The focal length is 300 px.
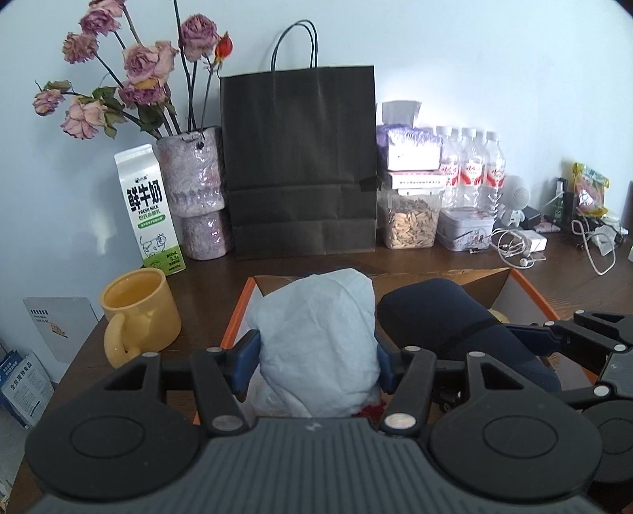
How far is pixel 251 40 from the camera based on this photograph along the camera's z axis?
436 millimetres

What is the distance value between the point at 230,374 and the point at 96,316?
0.94 metres

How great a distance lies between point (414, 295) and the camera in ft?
0.63

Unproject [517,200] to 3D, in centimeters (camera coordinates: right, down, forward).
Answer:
(46.3, -14.6, 54.9)

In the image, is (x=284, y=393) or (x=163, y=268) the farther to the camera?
(x=163, y=268)

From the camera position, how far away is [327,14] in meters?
0.42

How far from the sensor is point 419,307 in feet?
0.59

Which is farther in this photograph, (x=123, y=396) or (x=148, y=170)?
(x=148, y=170)

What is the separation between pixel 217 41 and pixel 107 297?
1.233 feet

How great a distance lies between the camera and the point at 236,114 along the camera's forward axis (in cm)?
42.4

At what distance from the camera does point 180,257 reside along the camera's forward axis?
496 mm

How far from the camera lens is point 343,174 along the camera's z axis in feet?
1.55

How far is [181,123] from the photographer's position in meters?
0.45

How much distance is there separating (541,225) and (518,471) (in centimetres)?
77.4

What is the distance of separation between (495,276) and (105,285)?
903 millimetres

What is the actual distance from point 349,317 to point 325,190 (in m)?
0.39

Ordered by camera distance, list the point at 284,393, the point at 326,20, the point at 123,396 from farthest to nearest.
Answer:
the point at 326,20, the point at 284,393, the point at 123,396

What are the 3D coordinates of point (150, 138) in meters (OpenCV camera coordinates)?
(-0.354, -0.270, 0.523)

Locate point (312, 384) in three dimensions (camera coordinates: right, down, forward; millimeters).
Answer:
(-1, 47, 109)

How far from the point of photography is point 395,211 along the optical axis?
498 mm

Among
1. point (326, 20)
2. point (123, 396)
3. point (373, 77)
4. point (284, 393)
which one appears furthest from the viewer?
point (326, 20)

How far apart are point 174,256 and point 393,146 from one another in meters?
0.41
